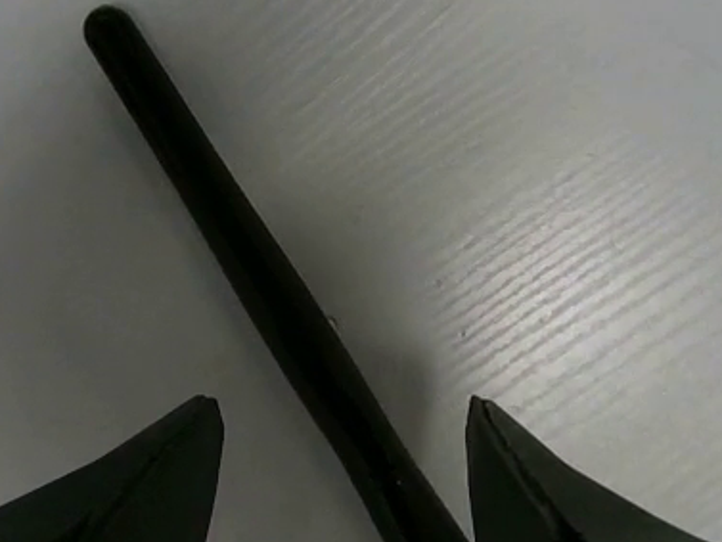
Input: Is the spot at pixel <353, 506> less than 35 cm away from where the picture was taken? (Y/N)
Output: Y.
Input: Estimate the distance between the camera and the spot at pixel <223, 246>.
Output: 16.4 cm.
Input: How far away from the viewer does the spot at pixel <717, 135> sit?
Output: 17.0 cm.
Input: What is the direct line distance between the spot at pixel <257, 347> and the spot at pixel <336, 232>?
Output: 3.2 cm.
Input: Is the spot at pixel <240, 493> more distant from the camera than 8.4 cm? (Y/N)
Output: Y.
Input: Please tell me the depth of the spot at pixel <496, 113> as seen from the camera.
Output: 16.9 cm.
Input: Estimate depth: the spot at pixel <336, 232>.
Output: 17.1 cm.
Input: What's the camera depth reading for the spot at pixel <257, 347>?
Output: 17.2 cm.
